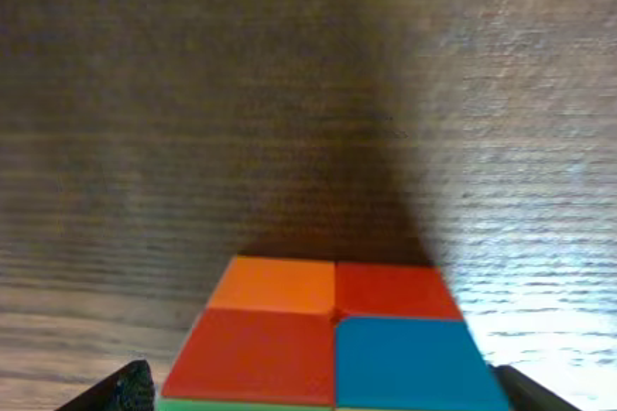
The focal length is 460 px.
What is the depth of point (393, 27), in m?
0.096
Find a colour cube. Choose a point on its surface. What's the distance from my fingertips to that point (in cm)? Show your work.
Where the fingertips would meet: at (322, 386), depth ≈ 9.5 cm
Colour cube: at (332, 382), depth ≈ 6.9 cm
Ahead = object depth − fingertip depth = 6.9 − 9.5 = -2.6 cm
Right of the fingertips ≈ 0.2 cm
Down from the fingertips ≈ -1.0 cm
Distance = √(ahead² + right² + down²) = √((-2.6)² + 0.2² + (-1.0)²) = 2.8 cm
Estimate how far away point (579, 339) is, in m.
0.116
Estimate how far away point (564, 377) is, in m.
0.119
